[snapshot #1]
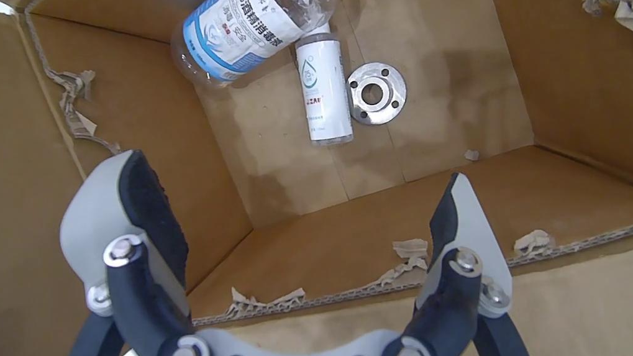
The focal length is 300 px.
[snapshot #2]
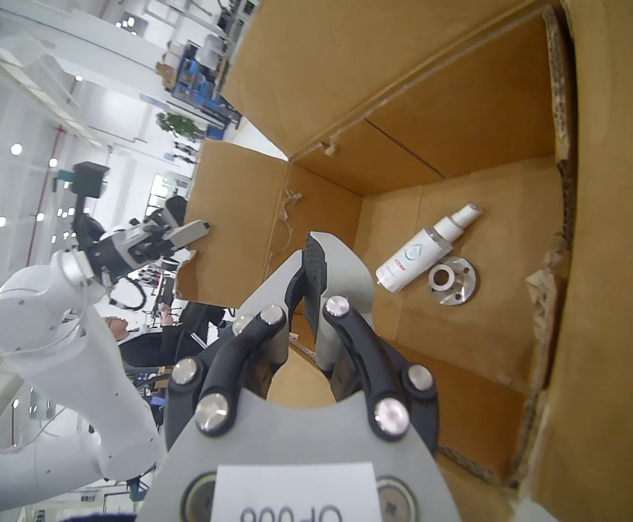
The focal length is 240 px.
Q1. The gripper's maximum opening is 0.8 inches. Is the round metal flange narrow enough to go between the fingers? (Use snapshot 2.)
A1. No.

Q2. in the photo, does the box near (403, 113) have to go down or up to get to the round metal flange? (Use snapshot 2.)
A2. Down.

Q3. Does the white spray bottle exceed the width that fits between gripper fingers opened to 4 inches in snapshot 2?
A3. No.

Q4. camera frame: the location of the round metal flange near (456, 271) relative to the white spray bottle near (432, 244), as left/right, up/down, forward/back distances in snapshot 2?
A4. Right 0.9 inches, down 1.2 inches, back 0.3 inches.

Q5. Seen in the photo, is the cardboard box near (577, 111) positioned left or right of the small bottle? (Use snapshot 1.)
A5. Right.

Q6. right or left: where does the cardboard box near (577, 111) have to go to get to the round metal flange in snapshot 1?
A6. Left.

